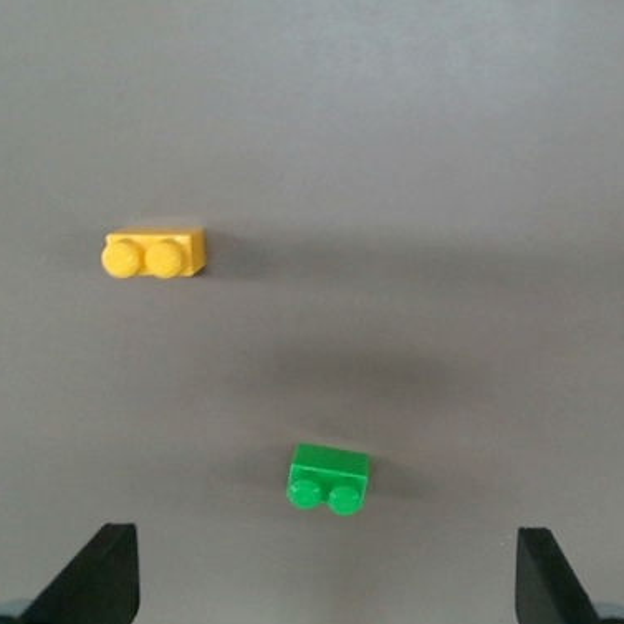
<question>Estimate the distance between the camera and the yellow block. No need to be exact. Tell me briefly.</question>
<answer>Around 46 centimeters.</answer>
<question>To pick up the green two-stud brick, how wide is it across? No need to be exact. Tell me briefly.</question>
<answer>Looks like 6 centimeters.</answer>
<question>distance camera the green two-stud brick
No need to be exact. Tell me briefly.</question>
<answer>Around 52 centimeters.</answer>
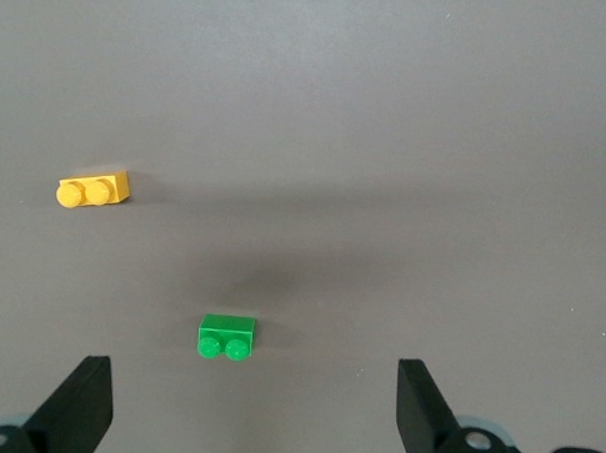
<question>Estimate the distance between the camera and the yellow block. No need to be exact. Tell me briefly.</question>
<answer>Around 52 centimeters.</answer>
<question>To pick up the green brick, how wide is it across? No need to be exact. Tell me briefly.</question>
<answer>Looks like 6 centimeters.</answer>
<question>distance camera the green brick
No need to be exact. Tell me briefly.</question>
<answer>Around 56 centimeters.</answer>
